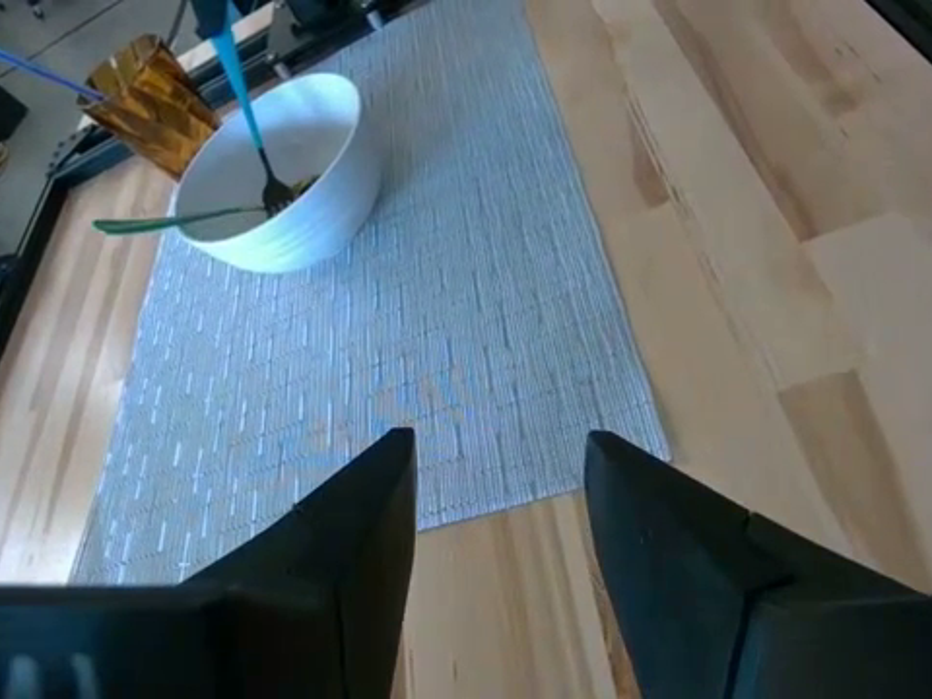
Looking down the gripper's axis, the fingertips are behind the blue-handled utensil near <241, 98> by 36.8 cm.
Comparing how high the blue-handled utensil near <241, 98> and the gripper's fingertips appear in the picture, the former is higher.
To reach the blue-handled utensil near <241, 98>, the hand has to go left.
